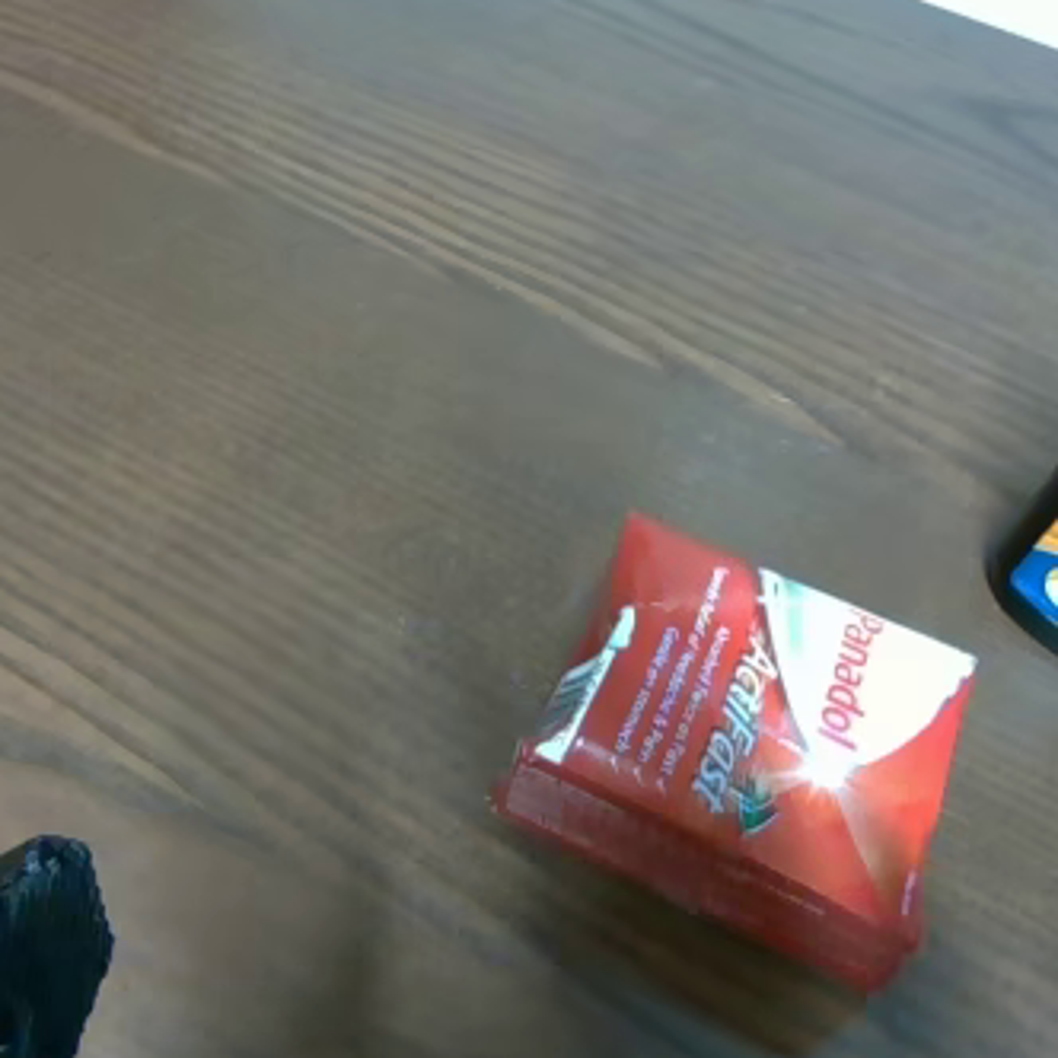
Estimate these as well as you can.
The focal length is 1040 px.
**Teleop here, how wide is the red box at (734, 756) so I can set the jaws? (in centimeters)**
about 7.8 cm

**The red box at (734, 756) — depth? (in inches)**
about 8.0 in

